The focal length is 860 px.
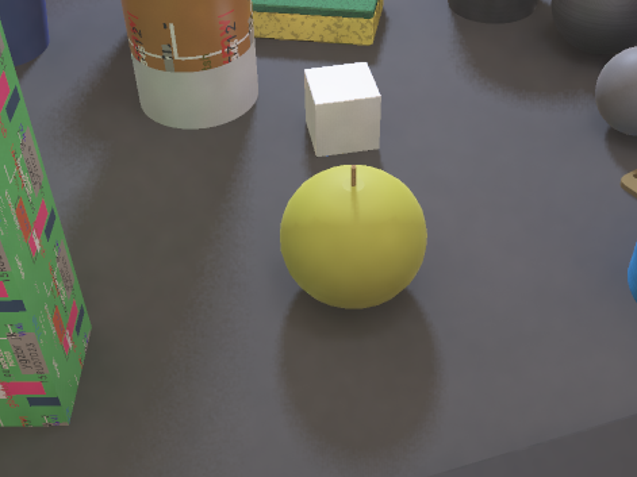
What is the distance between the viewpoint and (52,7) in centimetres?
63.8

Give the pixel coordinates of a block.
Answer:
[342,108]

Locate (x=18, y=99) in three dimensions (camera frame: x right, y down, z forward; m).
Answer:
(-0.110, -0.051, 0.309)

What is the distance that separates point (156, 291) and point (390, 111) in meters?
0.193

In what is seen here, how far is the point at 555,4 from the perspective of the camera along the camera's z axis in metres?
0.551

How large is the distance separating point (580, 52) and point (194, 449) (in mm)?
374

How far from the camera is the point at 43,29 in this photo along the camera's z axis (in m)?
0.583

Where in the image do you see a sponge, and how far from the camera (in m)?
(317, 4), 0.574 m

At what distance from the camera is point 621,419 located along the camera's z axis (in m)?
0.351

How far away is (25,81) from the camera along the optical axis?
0.563 m

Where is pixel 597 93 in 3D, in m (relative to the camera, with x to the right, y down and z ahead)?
(0.156, -0.081, 0.494)

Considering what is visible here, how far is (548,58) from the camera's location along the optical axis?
22.34 inches

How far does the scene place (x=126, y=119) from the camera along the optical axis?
0.529m

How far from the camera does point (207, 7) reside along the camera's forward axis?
1.538 ft
